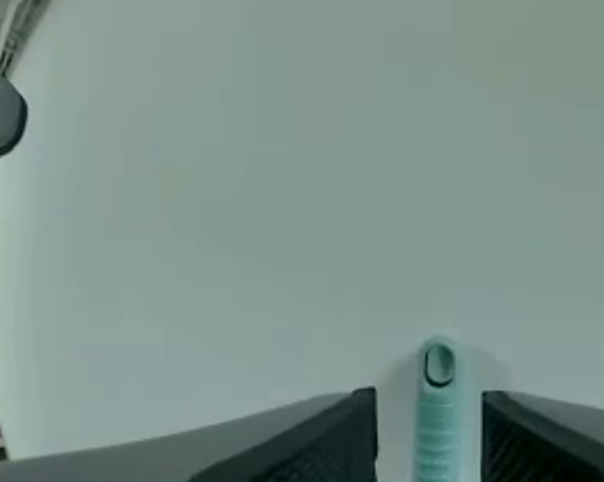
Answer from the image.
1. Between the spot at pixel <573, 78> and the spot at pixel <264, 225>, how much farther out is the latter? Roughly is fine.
5 inches.
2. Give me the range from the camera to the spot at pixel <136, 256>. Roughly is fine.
13 inches.
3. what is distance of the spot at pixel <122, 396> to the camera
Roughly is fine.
13 inches.
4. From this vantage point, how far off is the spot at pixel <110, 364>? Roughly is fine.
14 inches.
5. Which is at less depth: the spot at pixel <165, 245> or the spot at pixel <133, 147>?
The spot at pixel <165, 245>.
